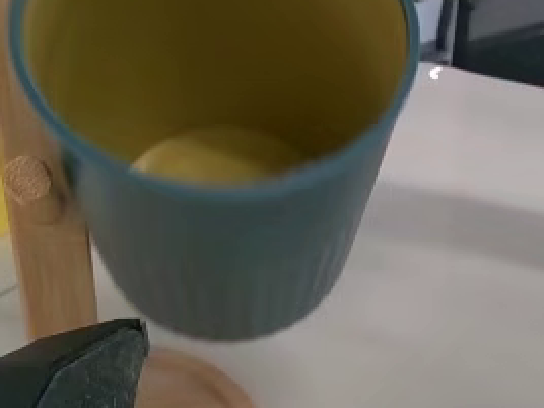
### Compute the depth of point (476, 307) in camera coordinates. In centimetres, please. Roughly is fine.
Approximately 38 cm.

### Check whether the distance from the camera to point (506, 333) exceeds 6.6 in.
yes

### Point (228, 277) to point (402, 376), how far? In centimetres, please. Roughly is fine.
That's roughly 17 cm.

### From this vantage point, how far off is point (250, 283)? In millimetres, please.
Roughly 189 mm.

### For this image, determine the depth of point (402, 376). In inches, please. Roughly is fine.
I'd estimate 13 in.

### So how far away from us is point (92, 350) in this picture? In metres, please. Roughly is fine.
0.09 m.

